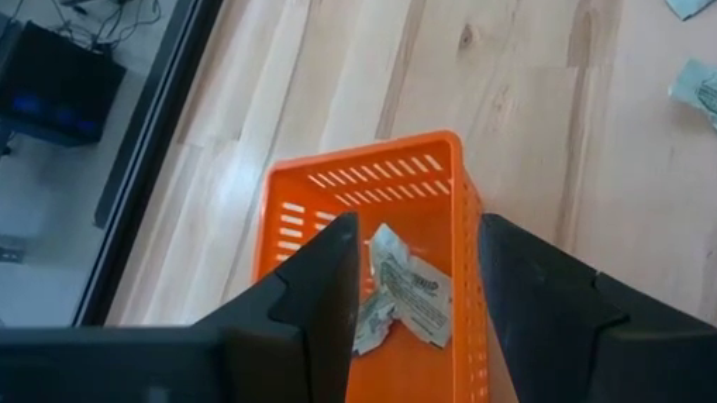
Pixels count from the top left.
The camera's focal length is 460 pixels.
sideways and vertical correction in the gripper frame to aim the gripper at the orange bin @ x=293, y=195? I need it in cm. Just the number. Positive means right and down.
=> -5.7, 5.1
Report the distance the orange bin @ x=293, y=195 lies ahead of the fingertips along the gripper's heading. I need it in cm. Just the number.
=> 13.0
